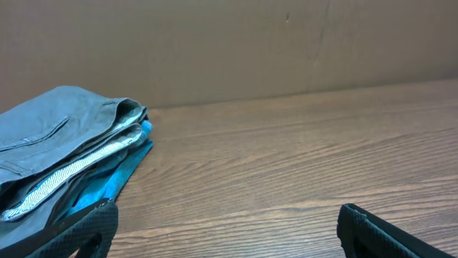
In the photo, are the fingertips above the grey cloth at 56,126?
no
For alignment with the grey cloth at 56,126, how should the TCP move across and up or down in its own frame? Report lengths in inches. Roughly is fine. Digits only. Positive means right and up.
-11, -3
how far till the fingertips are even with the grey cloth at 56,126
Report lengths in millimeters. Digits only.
251
